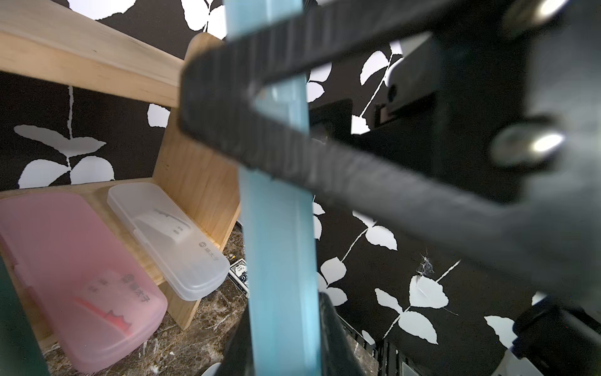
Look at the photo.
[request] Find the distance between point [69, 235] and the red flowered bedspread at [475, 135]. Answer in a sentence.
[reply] There isn't a red flowered bedspread in this view.
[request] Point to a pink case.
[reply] [82, 276]
